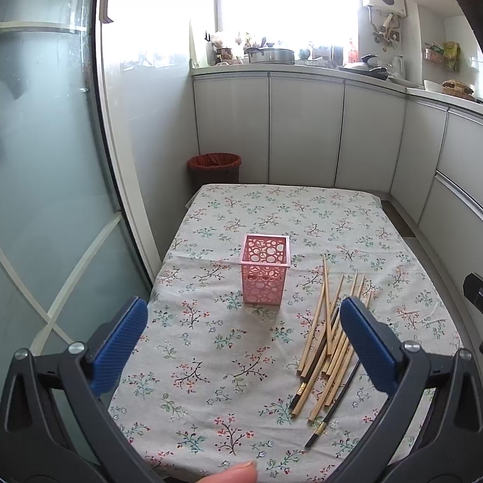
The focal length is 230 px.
Is the black chopstick at pixel (350, 378) lost if only the left half of the frame is kept?
yes
Suppose a robot must pull the wooden chopstick at pixel (320, 302), not push it, so it lines up with the image centre. Which side of the wooden chopstick at pixel (320, 302) should the gripper hold, left or right?
left
